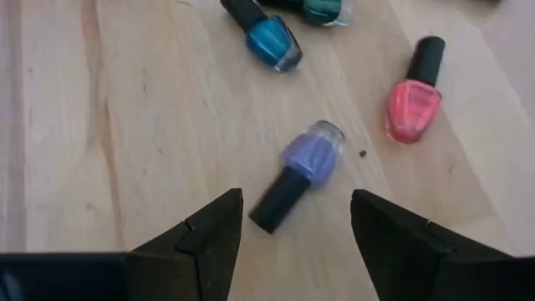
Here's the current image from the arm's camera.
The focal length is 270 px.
> Which way — left or right — should the gripper slide to line up with the purple nail polish bottle at (311, 155)?
Right.
> Imagine sliding the black cap at (426, 59) to where the blue glitter bottle at (270, 40) is: how far left/right, up/down and forward/back does it go, by the camera's axes?
Left by 0.089 m, then up by 0.011 m, then forward by 0.001 m.
> Does moving the gripper forward 0.03 m result in the fingertips passing the red bottle at (415, 99)? (Y/N)
N.
